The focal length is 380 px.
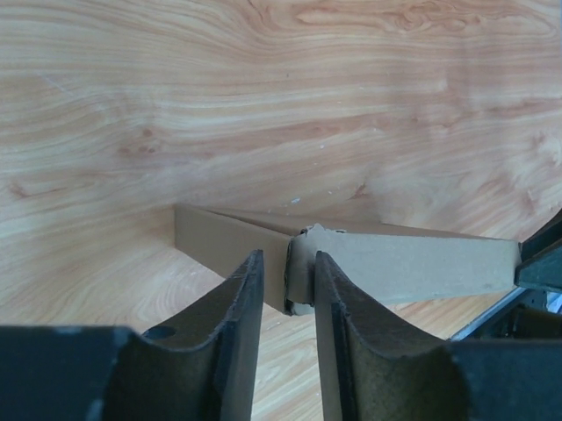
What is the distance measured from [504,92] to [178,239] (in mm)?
481

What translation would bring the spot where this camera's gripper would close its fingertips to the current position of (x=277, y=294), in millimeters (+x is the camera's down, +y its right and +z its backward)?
(13, -4, 4)

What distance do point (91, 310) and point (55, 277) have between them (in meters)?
0.03

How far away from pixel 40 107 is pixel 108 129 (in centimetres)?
3.5

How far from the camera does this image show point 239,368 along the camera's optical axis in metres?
0.08

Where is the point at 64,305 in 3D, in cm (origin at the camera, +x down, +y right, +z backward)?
(5.5, -12.5, -22.1)

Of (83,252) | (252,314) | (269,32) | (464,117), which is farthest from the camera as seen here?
(464,117)

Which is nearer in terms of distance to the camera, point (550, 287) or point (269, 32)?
point (550, 287)

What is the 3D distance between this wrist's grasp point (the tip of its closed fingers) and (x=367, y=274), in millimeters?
40

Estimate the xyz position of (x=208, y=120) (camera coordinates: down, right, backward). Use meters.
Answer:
(-0.063, -0.050, -0.267)

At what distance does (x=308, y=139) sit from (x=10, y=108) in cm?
20.2

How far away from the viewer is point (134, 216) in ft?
0.79

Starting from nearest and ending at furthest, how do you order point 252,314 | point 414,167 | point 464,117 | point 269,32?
point 252,314 → point 269,32 → point 414,167 → point 464,117

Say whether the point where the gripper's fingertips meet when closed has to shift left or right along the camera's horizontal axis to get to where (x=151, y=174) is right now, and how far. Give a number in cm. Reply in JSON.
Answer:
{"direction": "left", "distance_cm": 8.6}

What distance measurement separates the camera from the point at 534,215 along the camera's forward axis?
1.858 feet

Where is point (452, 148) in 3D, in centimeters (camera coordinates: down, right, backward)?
(-7.2, 20.0, -43.6)

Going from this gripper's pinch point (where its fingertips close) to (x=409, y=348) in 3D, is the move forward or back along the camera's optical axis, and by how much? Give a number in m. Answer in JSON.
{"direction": "back", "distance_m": 0.085}

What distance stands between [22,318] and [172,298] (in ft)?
0.27

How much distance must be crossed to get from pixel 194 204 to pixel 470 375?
0.804 feet

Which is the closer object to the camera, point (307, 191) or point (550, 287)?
point (550, 287)

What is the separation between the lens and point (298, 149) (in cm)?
31.1

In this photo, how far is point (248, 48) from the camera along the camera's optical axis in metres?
0.28

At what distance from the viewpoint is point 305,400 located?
0.32 meters

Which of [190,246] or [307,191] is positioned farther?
[307,191]

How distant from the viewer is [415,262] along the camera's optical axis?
7.32 inches

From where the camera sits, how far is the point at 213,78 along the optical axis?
268 mm

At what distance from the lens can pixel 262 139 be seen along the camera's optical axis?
0.29 m
